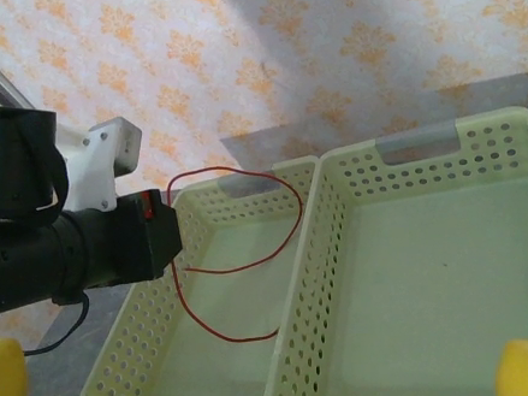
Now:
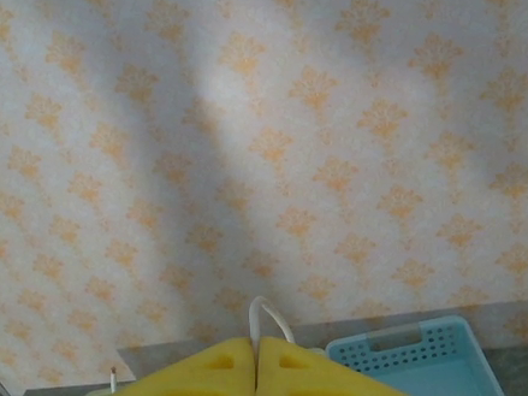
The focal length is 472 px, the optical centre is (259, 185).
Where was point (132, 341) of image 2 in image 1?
[238, 126]
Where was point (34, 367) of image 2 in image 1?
[137, 168]
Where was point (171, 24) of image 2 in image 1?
out of view
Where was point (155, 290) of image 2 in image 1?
[257, 43]
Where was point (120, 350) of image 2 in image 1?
[225, 141]
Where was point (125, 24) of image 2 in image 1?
out of view
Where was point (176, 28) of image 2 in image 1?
out of view
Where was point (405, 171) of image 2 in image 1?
out of view
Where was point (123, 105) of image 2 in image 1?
out of view
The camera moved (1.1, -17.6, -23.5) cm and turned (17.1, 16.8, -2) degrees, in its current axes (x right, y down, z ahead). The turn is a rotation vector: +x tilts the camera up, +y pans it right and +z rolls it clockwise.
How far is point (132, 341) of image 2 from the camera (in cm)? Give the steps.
Match in image 1: (238, 126)
Lens distortion: small
With the camera's turn undone = (238, 126) rotated by (-17.1, -16.8, 2) degrees = (91, 266)
Shift in y = 266 - 341 = -75 px
Pixels from centre = 266 - 185 = 81 px
Depth = (focal length * move down - pixels from centre * move ahead) / shift = (472 * (-17.6) - 81 * (-23.5)) / (-75) = (-8307.2 - (-1903.5)) / (-75) = -6403.7 / (-75) = 85.4 cm
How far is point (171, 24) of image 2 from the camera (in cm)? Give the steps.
Match in image 1: out of view, so can't triangulate
Depth: about 55.2 cm
